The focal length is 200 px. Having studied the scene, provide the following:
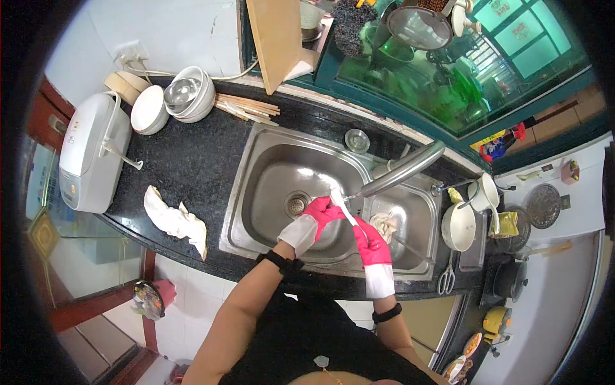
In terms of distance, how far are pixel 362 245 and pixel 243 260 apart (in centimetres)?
30.8

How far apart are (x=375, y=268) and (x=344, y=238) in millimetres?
298

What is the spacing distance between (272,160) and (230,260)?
1.186ft

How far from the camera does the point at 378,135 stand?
0.60 meters

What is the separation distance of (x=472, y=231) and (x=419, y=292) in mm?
335

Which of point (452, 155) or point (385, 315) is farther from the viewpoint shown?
point (452, 155)

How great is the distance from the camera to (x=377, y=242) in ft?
1.37

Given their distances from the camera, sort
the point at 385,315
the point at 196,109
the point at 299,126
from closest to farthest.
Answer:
1. the point at 385,315
2. the point at 196,109
3. the point at 299,126

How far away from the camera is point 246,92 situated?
512 mm

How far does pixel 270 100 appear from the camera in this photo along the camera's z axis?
541 mm

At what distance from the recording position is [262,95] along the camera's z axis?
0.53 meters

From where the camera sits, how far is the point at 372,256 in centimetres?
40.1

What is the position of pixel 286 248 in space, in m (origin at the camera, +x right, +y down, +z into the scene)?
(-0.067, 0.117, 0.388)

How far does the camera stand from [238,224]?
1.626ft

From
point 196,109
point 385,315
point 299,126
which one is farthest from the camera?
point 299,126

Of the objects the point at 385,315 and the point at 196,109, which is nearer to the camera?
the point at 385,315

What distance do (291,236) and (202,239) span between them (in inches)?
9.98

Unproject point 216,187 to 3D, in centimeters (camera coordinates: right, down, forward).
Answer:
(-28.0, -0.9, 48.5)

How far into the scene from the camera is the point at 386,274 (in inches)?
15.37

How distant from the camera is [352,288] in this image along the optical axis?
529 mm

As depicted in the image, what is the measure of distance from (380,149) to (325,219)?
13.45 inches

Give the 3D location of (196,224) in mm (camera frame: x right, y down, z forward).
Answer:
(-321, 86, 438)

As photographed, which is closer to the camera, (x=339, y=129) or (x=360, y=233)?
(x=360, y=233)
